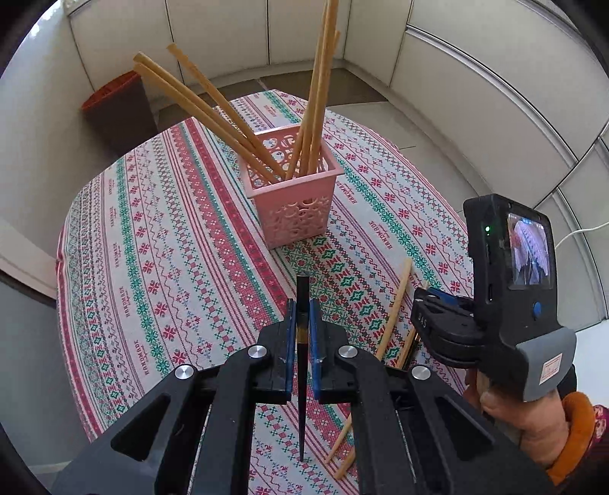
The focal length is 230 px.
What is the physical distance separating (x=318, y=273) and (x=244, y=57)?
1071mm

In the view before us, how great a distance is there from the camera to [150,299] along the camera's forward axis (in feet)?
0.73

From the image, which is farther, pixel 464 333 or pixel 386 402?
pixel 464 333

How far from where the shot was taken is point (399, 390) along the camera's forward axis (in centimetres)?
6.3

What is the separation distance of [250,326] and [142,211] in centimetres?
22.5

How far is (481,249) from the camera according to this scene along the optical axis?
107mm

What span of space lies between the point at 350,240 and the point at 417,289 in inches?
3.73

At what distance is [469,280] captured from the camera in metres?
0.25

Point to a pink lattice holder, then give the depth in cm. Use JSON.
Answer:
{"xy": [295, 198], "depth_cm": 18.7}

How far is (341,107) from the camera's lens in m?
0.82

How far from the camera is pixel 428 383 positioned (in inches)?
2.33

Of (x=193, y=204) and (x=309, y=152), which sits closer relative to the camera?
(x=309, y=152)

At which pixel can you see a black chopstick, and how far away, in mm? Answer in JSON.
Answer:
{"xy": [303, 366], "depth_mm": 108}

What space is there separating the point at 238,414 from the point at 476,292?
5.21 inches

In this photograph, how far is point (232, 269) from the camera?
0.803ft

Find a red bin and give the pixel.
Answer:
[118,110]

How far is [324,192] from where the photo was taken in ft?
0.64

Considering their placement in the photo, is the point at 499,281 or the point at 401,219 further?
the point at 401,219

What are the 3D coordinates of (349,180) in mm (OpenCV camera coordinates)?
(60, -92, 303)

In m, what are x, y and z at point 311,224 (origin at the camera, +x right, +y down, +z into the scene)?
(0.007, -0.025, 0.238)
